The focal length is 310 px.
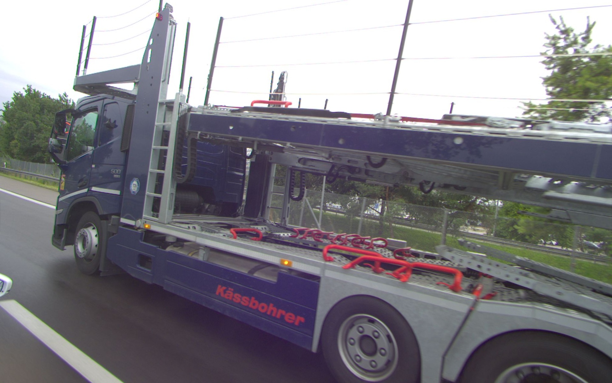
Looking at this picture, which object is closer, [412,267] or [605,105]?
[605,105]

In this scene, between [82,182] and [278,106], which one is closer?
[278,106]

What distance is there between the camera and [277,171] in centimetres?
571

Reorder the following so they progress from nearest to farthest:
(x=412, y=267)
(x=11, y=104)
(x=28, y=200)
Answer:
(x=412, y=267), (x=28, y=200), (x=11, y=104)

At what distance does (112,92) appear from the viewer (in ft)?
17.3

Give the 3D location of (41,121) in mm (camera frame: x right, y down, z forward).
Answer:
(-37514, -10609, 44333)

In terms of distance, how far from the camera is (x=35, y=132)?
135ft

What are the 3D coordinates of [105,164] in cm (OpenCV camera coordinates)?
(-288, -49, 448)

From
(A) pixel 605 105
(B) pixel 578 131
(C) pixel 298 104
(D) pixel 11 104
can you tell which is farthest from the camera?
(D) pixel 11 104

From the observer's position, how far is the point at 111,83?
15.6 ft

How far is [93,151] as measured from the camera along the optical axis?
15.6 ft

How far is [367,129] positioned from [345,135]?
0.20 metres

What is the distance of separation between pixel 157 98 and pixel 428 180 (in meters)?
4.56

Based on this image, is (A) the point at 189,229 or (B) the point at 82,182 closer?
(A) the point at 189,229

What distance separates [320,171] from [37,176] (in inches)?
1291

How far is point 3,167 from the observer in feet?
128

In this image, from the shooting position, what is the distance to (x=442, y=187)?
4.41m

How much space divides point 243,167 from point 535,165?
4168mm

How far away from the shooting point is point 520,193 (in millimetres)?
3939

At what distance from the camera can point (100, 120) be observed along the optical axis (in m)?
4.67

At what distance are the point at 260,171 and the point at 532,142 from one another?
172 inches

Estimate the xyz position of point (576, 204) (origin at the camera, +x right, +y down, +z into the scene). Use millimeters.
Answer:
(3132, 52, 3655)

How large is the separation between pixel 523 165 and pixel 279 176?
415 centimetres
